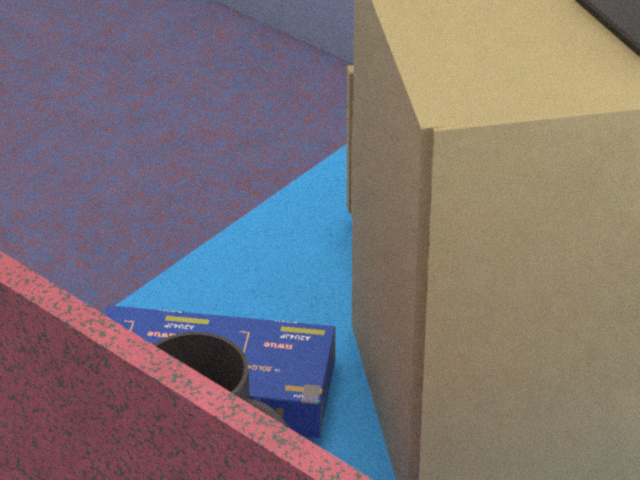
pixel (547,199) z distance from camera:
1.08 m.
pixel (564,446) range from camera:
1.22 m.
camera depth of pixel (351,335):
1.40 m.
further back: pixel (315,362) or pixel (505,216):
Pixel (315,362).
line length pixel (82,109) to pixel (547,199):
1.75 m.
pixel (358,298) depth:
1.35 m.
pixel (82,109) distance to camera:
2.74 m.
